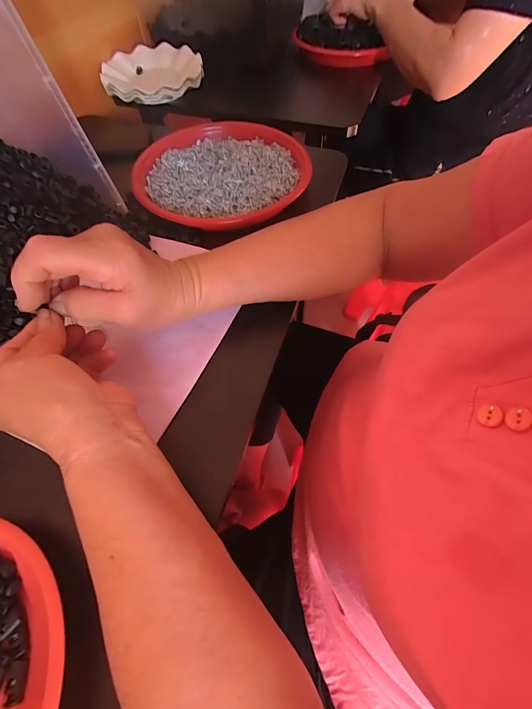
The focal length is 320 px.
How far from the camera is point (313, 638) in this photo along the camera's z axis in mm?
326

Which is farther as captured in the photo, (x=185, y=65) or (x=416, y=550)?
(x=185, y=65)

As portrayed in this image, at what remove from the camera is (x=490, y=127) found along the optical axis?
2.039 ft

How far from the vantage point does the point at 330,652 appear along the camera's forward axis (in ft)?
1.042

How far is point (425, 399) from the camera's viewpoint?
206mm

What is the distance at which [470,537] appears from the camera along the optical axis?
0.147 m

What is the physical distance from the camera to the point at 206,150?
0.485 metres

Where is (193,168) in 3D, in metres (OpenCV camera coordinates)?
(-0.102, -0.262, 0.452)

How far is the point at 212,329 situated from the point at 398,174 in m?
0.708

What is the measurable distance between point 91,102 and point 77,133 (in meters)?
0.374

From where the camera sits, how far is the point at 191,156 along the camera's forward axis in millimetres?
472

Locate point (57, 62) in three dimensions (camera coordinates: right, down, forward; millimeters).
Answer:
(-340, -477, 524)

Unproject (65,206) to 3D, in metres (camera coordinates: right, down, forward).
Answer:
(-0.233, -0.172, 0.373)

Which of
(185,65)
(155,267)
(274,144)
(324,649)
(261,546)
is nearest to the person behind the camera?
(155,267)

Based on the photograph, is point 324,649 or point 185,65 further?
point 185,65

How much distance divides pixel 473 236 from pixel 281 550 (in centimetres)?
40.3

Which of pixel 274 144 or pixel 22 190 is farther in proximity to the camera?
pixel 274 144

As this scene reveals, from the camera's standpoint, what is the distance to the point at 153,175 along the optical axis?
1.494 feet

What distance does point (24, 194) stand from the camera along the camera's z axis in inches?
14.01

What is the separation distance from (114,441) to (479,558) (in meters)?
0.197

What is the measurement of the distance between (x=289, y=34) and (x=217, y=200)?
24.27 inches

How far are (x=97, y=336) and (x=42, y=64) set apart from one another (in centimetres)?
25.1

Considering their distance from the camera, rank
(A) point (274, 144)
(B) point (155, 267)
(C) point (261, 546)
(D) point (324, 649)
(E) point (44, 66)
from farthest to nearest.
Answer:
(A) point (274, 144)
(C) point (261, 546)
(D) point (324, 649)
(E) point (44, 66)
(B) point (155, 267)
